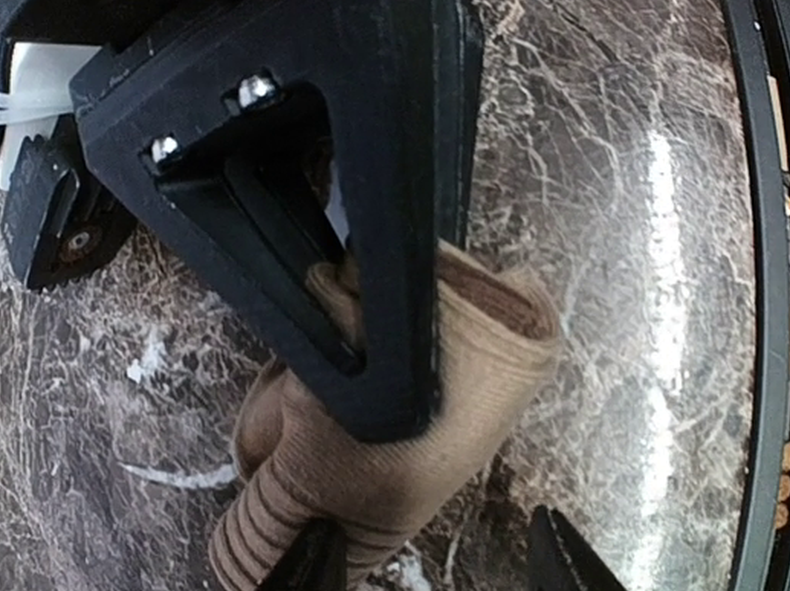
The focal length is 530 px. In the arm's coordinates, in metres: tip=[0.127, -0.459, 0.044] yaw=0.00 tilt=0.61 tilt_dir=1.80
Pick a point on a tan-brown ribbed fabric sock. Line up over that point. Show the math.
Tan-brown ribbed fabric sock: at (306, 468)
Going straight down, the gripper lands at: (454, 496)
Offset right in the image ≈ -0.022 m
Offset up in the image ≈ 0.016 m
Image right, in the arm's axes = (cos(yaw), sin(yaw)) = (cos(0.00), sin(0.00)) = (1.000, 0.000)
Image up, in the arm's axes = (-sin(yaw), cos(yaw)) = (0.000, 1.000)
Move = offset right × image right + offset up × image up = -0.022 × (1.000, 0.000) + 0.016 × (0.000, 1.000) = (-0.022, 0.016) m
Goal = tip + move = (0.127, -0.459) + (-0.022, 0.016) = (0.105, -0.443) m
Length of the move = √((-0.022)² + 0.016²) = 0.027 m
Lined up to begin with (within 0.02 m)? 0.027 ≥ 0.02, so no
